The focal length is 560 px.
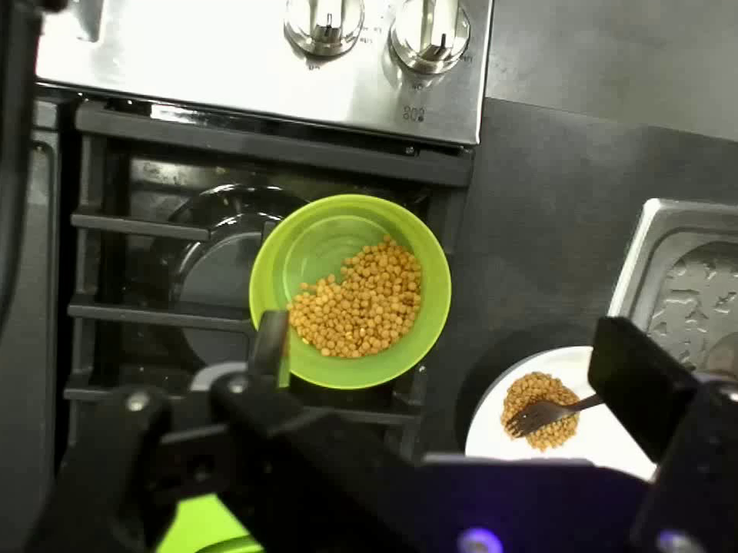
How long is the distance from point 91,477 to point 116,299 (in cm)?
36.5

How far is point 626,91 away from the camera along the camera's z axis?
4.808ft

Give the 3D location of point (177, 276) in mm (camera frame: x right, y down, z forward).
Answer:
(-140, 0, 403)

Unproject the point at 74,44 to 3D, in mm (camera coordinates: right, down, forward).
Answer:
(-179, -141, 334)

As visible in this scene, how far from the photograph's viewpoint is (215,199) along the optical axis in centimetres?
41.1

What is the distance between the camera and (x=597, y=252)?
0.52 meters

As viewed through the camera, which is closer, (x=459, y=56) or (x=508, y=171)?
(x=459, y=56)

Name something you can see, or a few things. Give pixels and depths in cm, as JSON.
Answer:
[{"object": "grains", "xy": [360, 308], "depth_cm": 36.2}, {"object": "dark fork", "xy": [540, 416], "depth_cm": 53.1}]

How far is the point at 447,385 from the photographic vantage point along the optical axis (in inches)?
21.09

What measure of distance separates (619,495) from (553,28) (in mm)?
1508

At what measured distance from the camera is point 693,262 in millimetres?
550

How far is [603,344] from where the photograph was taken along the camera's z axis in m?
0.16

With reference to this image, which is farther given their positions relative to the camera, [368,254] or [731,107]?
[731,107]

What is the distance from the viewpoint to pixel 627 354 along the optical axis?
0.478ft

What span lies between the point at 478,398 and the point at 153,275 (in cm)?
31.6

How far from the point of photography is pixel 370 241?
366 millimetres

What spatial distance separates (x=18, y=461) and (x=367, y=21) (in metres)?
0.38

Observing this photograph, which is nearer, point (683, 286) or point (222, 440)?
point (222, 440)
